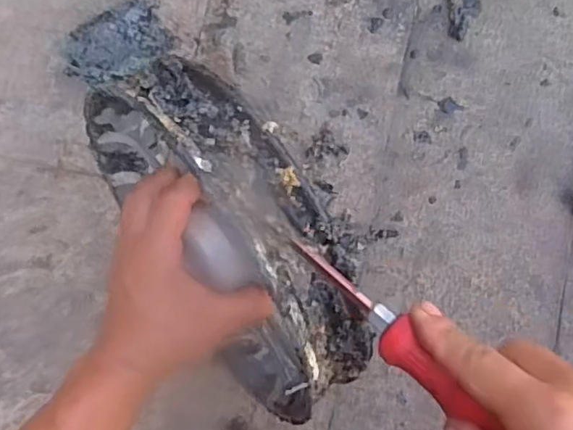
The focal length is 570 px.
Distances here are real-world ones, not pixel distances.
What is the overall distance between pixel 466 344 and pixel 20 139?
488 millimetres

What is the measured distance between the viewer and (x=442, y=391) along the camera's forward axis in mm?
255

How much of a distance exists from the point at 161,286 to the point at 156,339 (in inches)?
1.30

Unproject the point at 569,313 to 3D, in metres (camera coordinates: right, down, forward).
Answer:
(0.275, 0.097, 0.515)

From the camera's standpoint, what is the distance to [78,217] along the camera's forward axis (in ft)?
1.917

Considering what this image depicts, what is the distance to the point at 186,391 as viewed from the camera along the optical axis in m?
0.549

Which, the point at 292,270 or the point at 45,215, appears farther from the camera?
the point at 45,215

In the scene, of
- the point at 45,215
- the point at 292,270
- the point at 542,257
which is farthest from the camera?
the point at 45,215

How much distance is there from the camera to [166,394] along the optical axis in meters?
0.556

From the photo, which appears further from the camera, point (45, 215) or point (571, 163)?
point (45, 215)

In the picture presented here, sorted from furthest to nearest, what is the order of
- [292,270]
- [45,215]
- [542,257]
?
[45,215], [542,257], [292,270]

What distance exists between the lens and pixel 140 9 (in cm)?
57.2

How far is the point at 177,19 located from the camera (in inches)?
22.96

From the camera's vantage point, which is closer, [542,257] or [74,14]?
[542,257]

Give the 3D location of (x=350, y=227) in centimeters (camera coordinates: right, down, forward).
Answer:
(6.5, 1.2, 55.2)

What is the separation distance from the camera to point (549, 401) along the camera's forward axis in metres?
0.209

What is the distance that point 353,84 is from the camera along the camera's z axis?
1.840 ft

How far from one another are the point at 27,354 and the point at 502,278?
439 mm

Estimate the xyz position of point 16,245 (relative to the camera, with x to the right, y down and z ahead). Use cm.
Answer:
(-23.3, 2.6, 58.9)

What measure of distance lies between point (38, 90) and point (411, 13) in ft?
1.185

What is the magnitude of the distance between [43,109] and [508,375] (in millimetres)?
507

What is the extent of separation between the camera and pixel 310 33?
56.6cm

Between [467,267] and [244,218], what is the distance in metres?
0.300
